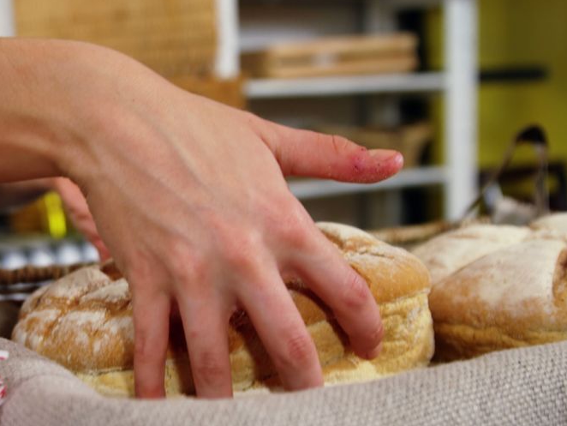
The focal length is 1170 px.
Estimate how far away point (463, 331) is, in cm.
69.0
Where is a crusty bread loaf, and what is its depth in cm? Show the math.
Position in the image: (105, 323)
Endpoints: (13, 339), (427, 312)
Span in the image = sqrt((427 - 13)^2 + (339 - 312)^2) = 415 px
Physical span ≈ 23.0 cm
Depth = focal length * physical span / span in the image = 1170 * 23.0 / 415 = 64.8 cm
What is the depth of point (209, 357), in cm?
56.5
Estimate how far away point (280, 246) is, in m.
0.555
